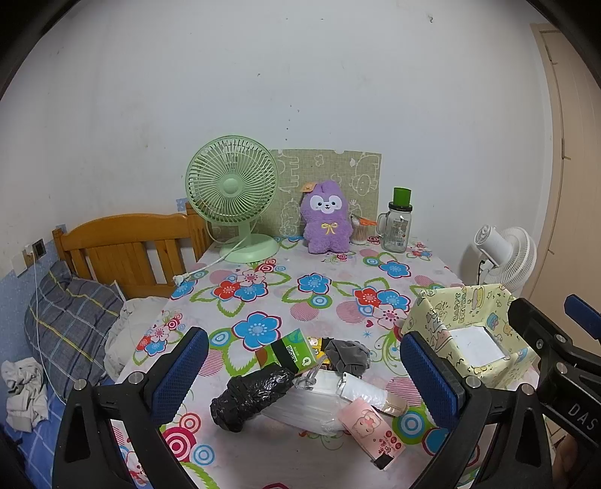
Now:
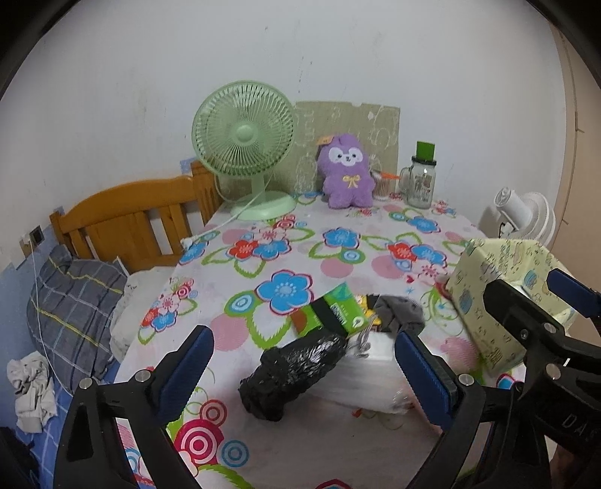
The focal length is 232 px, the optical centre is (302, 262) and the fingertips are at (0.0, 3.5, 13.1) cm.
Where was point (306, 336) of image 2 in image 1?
[263, 369]
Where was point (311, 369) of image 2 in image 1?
[264, 395]
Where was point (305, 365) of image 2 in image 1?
[259, 391]
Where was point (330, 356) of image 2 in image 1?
[279, 386]
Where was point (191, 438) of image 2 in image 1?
[171, 441]
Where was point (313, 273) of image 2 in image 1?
[283, 316]
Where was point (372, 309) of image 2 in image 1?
[323, 350]
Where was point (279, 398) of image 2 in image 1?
[239, 415]
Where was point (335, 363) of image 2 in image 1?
[284, 392]
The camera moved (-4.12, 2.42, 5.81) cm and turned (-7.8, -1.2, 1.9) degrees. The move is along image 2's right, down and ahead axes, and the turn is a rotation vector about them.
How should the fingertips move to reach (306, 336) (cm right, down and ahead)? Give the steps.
Match in image 1: (263, 369)
Lens distortion: too large to triangulate
Estimated depth ≈ 20.8 cm
Right of the camera ≈ 0.3 cm
Down from the camera ≈ 6.9 cm
Offset = (right, down, depth) − fingertips = (0.3, 6.9, 20.8) − (0.0, 3.5, 13.1) = (0.3, 3.4, 7.7) cm
Is that point where the fingertips would close? no
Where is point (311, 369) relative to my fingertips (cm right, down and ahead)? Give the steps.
Match in image 1: (264, 395)
Lens distortion: too large to triangulate
Estimated depth ≈ 18.3 cm
Right of the camera ≈ 0.8 cm
Down from the camera ≈ 9.1 cm
Offset = (right, down, depth) − fingertips = (0.8, 9.1, 18.3) − (0.0, 3.5, 13.1) = (0.8, 5.6, 5.2) cm
Is that point where the fingertips would close? no
